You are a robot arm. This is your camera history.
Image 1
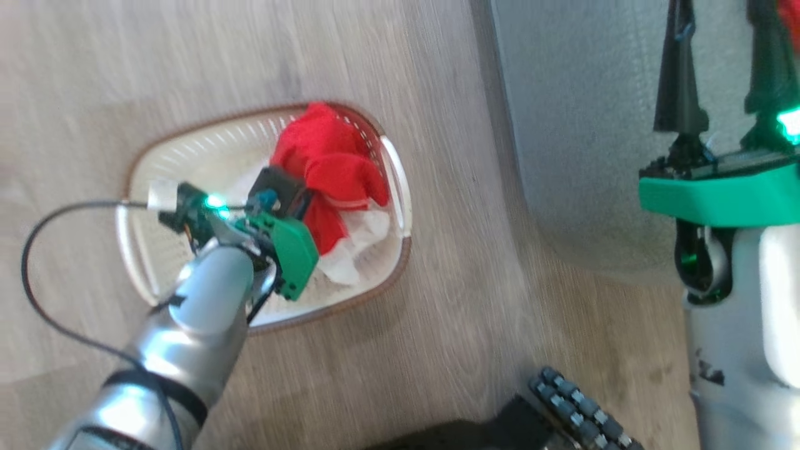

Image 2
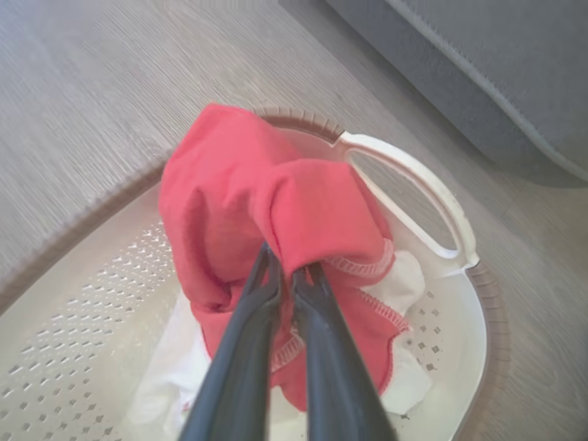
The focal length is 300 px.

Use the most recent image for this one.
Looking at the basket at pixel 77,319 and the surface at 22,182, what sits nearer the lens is the basket at pixel 77,319.
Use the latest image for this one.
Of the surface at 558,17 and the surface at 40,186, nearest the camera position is the surface at 558,17.
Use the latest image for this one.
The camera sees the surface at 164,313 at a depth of 276 mm.
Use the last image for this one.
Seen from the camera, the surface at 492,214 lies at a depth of 381 mm.
